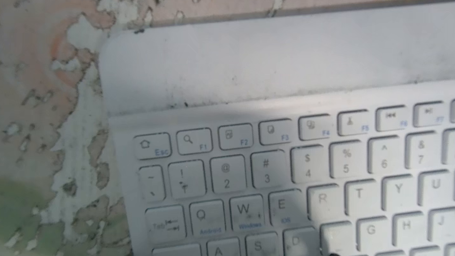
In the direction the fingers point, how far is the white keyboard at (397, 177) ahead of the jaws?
Approximately 10 millimeters.
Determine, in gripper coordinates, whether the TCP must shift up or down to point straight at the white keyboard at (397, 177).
Up.
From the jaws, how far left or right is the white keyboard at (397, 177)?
Right: 69 millimeters.
